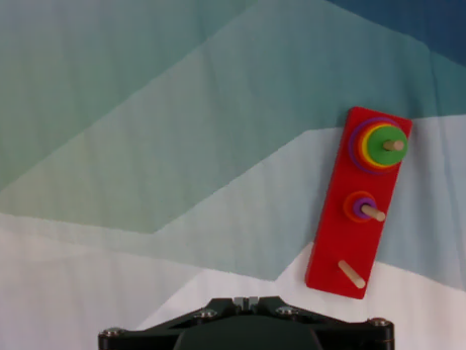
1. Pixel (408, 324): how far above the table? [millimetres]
approx. 0 millimeters
